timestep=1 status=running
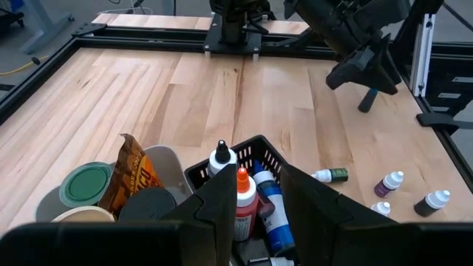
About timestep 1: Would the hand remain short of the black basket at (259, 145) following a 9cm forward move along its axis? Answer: yes
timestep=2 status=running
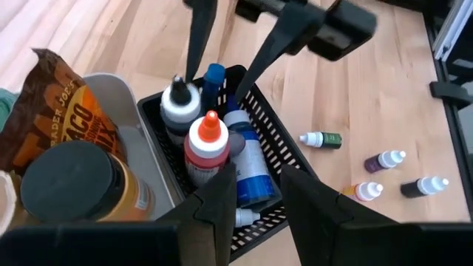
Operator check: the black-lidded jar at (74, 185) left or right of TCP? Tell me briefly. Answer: Left!
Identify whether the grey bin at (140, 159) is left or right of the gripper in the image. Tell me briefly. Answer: Left, I think.
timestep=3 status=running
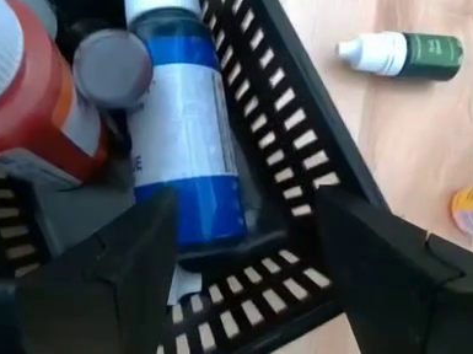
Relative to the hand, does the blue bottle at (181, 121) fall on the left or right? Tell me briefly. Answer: Hmm, left.
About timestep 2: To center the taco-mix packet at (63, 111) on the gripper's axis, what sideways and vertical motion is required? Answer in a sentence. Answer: Slide 12.4cm left and 1.7cm up.
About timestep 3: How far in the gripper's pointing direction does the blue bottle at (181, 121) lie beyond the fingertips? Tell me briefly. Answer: 1.8cm forward.
